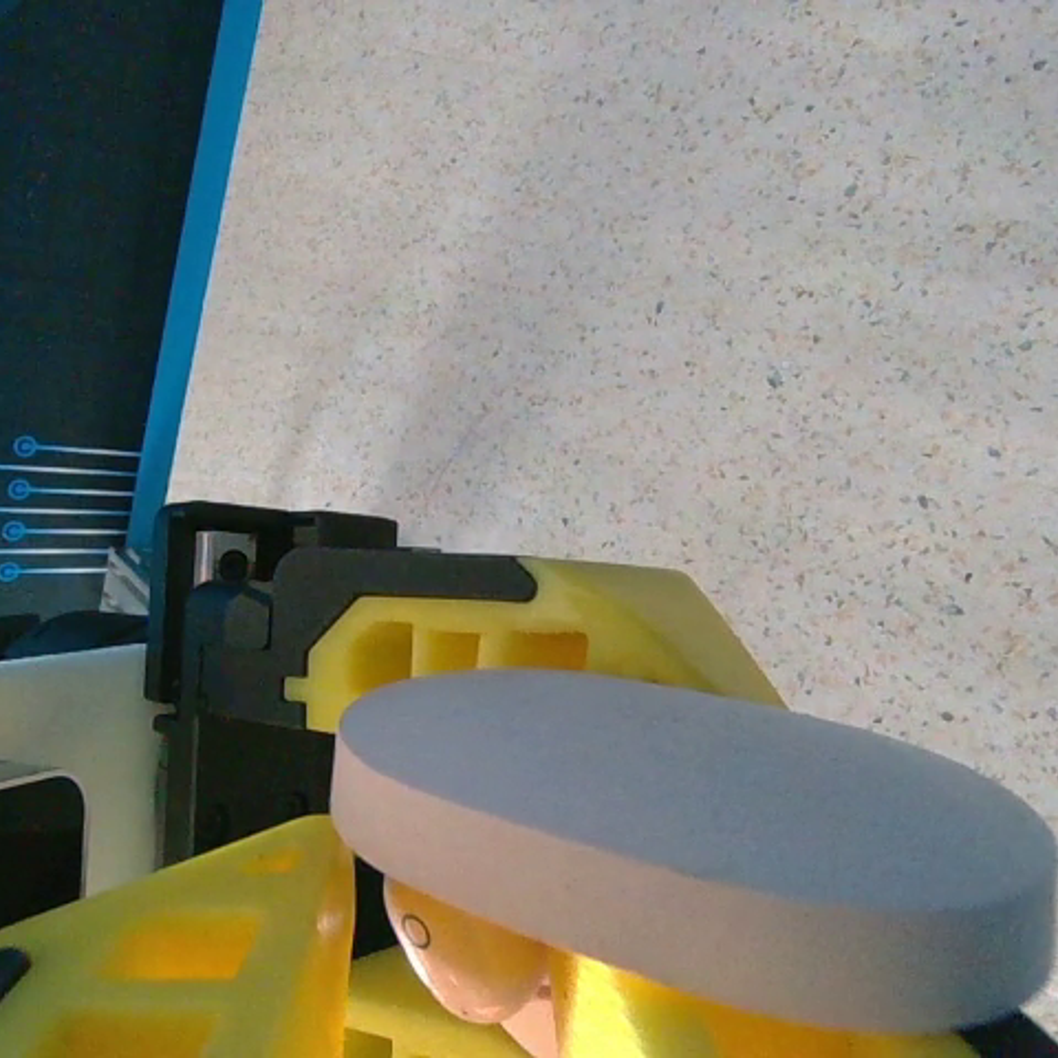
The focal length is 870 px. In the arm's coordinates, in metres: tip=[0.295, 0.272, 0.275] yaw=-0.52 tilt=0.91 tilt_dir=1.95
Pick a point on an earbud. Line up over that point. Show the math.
Earbud: pixel (466, 959)
Going straight down, the gripper lands at: (1020, 669)
Gap right in the image ≈ 0.007 m (measured in the arm's xy plane; from this camera angle, the point appears left of the landing spot)
Gap up in the image ≈ -0.008 m
Image right, in the arm's axes = (cos(yaw), sin(yaw)) = (cos(-0.52), sin(-0.52)) = (0.868, -0.497)
Image up, in the arm's axes = (-sin(yaw), cos(yaw)) = (0.497, 0.868)
Move = gap right * image right + gap up * image up = 0.007 * (0.868, -0.497) + (-0.008) * (0.497, 0.868) = (0.002, -0.010) m
Target = tip + move = (0.295, 0.272) + (0.002, -0.010) = (0.297, 0.262) m
Length of the move = sqrt(0.002^2 + (-0.010)^2) = 0.010 m
Lined up to begin with (within 0.02 m)? 0.010 < 0.02, so yes
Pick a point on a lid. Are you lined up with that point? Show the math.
Lid: pixel (697, 838)
Going straight down, the gripper lands at: (1020, 669)
Gap right in the image ≈ 0.036 m (measured in the arm's xy plane; from this camera angle, the point appears left of the landing spot)
Gap up in the image ≈ 0.011 m (measured in the arm's xy plane; from this camera angle, the point appears below the landing spot)
Image right, in the arm's axes = (cos(yaw), sin(yaw)) = (cos(-0.52), sin(-0.52)) = (0.868, -0.497)
Image up, in the arm's axes = (-sin(yaw), cos(yaw)) = (0.497, 0.868)
Move = gap right * image right + gap up * image up = 0.036 * (0.868, -0.497) + 0.011 * (0.497, 0.868) = (0.037, -0.008) m
Target = tip + move = (0.295, 0.272) + (0.037, -0.008) = (0.332, 0.264) m
Length of the move = sqrt(0.037^2 + (-0.008)^2) = 0.038 m
Lined up (within 0.02 m)? 0.038 >= 0.02, so no
